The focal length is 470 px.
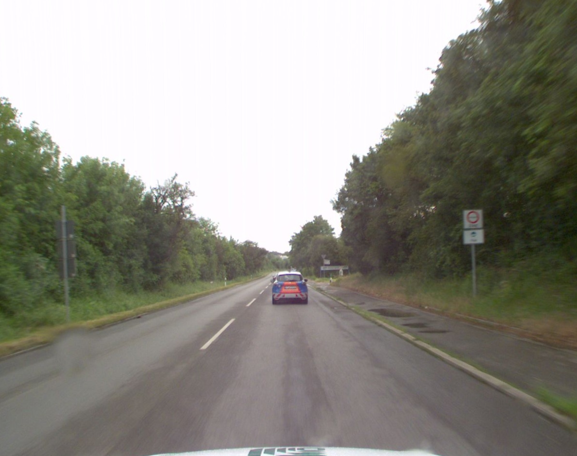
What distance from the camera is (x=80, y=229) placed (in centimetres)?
2565

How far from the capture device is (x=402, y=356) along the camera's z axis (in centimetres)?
815

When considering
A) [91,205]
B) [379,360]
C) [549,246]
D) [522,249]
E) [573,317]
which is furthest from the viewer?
[91,205]

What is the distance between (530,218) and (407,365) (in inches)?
392

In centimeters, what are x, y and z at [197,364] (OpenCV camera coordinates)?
(-149, 222, 752)

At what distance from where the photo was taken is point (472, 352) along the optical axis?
26.2 ft

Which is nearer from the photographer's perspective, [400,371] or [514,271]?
[400,371]

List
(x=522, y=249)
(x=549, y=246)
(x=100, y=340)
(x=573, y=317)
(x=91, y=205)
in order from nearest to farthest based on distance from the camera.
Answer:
1. (x=573, y=317)
2. (x=100, y=340)
3. (x=549, y=246)
4. (x=522, y=249)
5. (x=91, y=205)

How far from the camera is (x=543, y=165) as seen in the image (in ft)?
28.5

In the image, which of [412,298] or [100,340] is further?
[412,298]

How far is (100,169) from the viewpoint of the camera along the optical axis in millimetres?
28459

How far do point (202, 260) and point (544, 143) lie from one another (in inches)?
2063

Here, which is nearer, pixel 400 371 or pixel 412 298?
pixel 400 371

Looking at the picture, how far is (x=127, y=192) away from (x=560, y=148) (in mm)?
32243

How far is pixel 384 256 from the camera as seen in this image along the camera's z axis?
2879 cm

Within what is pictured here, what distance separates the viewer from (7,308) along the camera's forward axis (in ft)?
50.1

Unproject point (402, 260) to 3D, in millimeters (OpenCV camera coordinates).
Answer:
(6456, 1906, 26969)

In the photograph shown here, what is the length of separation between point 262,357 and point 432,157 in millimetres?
11045

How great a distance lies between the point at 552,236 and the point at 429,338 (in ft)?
22.9

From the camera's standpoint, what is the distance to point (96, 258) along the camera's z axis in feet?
84.0

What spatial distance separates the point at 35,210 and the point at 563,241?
2016 centimetres

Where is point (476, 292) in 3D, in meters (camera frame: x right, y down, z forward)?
(5.71, 1.96, 14.38)

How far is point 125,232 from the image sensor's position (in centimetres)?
2789
